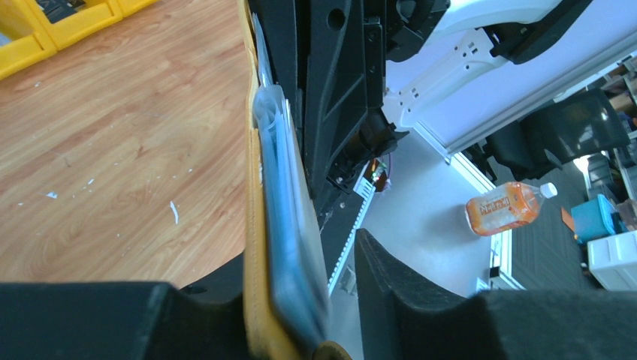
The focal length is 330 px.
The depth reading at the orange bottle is 74.6 cm.
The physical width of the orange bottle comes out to 10.5 cm.
